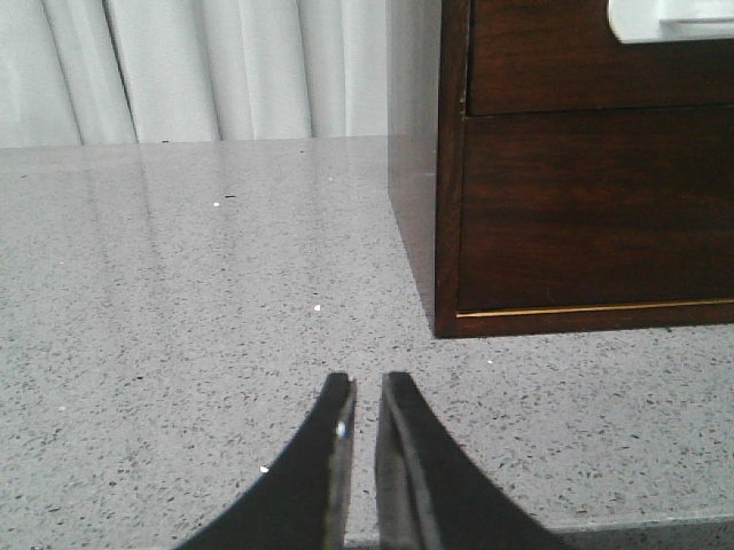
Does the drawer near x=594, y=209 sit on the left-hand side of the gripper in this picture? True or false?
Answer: False.
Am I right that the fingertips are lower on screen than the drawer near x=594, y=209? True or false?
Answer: True.
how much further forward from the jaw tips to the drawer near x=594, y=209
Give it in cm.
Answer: Something like 16.1 centimetres.
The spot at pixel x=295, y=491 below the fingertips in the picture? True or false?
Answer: True.
